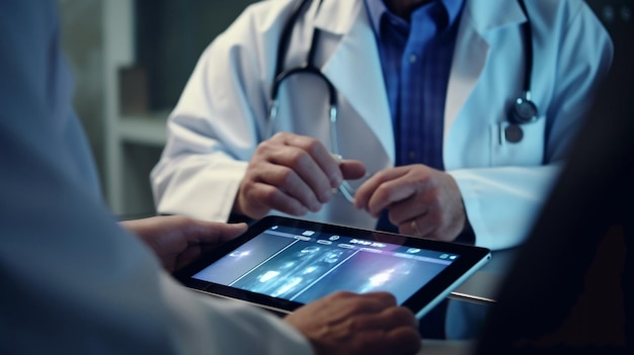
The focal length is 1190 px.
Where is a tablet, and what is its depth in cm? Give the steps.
Location: (329, 265)
Endpoints: (174, 274), (490, 256)
Apparent size = √((490 - 174)² + (274 - 256)²) = 317 px
Real size ≈ 25.0 cm
Depth = focal length × real size / apparent size = 1190 × 25.0 / 317 = 93.8 cm
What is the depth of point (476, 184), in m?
1.292
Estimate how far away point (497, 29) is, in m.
1.386
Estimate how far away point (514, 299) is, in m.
0.663
